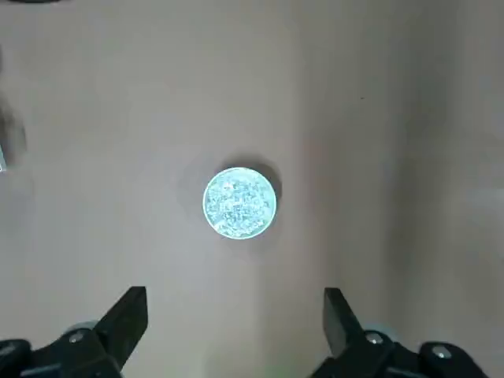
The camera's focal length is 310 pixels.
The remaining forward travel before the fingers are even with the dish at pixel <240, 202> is 42.6 cm.
